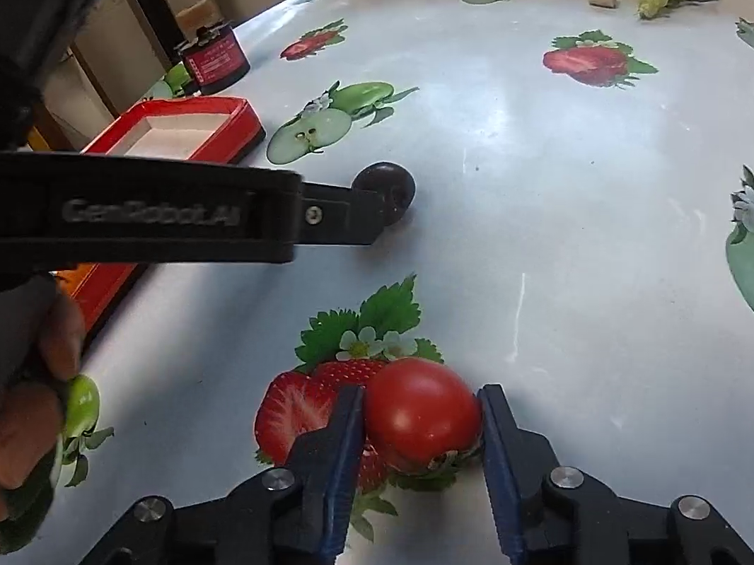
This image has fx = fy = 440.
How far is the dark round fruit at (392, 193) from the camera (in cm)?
18.5
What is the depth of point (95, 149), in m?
0.312
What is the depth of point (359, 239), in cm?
14.2
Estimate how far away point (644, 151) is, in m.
0.181
